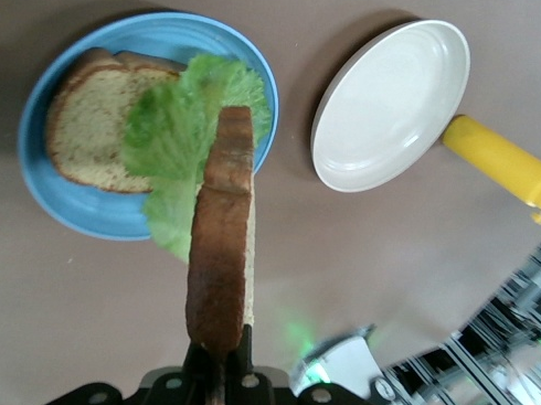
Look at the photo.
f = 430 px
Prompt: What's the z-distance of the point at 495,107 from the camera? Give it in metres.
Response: ~0.595 metres

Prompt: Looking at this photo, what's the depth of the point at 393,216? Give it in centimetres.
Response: ~65.8 centimetres

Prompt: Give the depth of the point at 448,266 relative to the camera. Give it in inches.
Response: ~37.6 inches

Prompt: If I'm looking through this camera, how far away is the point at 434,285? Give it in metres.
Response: ~0.996 metres

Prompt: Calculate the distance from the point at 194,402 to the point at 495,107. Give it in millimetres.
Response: ~608 millimetres

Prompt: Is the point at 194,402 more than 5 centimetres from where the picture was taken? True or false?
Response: True

